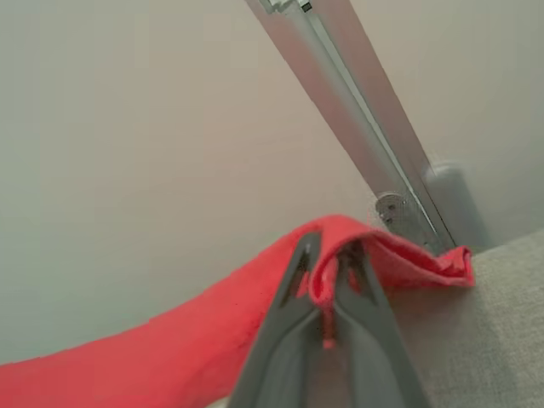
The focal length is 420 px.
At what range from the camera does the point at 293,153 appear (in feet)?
1.527

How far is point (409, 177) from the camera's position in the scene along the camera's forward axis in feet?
1.544

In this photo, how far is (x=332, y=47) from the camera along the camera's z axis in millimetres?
395

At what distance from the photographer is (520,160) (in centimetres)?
43.6

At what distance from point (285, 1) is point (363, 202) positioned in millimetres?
234

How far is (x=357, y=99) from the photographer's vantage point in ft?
1.384

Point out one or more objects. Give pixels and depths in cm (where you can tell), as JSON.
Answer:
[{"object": "slanted metal post", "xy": [329, 66], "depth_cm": 40.6}, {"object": "garment", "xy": [109, 390]}]

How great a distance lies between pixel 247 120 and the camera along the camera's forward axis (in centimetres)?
44.9

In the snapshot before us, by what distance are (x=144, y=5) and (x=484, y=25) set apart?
0.308 metres

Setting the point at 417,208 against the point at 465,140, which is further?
the point at 417,208

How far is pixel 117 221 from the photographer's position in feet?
1.832

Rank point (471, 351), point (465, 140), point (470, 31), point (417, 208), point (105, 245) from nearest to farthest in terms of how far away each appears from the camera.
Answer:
point (471, 351)
point (470, 31)
point (465, 140)
point (417, 208)
point (105, 245)

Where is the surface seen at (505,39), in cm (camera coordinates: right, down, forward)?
(21.3, -15.1, 36.5)

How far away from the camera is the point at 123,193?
1.737 feet

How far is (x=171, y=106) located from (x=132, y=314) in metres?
0.376

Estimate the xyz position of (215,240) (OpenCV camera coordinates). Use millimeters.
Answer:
(-72, 48, 559)

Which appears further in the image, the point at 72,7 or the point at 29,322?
the point at 29,322

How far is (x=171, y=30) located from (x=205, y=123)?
0.097 m
